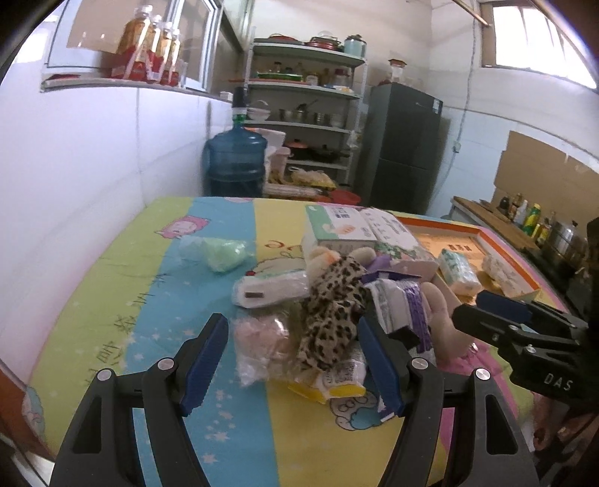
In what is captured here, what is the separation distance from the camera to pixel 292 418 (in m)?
0.139

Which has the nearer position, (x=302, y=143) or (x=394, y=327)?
(x=394, y=327)

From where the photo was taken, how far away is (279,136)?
123.3cm

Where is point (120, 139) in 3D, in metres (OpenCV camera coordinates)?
(-0.316, -0.211, 0.288)

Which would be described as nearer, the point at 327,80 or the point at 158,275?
the point at 158,275

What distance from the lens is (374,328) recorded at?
0.096 meters

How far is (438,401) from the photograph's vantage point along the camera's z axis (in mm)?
51

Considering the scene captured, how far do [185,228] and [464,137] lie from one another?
88.48 inches

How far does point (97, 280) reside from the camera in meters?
0.218

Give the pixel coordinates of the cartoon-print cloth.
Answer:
(142, 285)

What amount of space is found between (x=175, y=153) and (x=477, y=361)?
2.594 ft

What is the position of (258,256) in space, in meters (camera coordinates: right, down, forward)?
(-0.048, -0.001, 0.299)

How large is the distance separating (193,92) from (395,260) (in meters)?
0.811

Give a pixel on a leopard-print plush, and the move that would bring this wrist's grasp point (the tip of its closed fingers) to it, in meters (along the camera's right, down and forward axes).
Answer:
[333,311], offset (0.023, -0.003, 0.001)

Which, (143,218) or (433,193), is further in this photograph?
(433,193)

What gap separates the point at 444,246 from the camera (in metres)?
0.381

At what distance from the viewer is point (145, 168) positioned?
1.328ft

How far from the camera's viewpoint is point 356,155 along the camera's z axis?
82.47 inches

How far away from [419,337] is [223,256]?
206mm
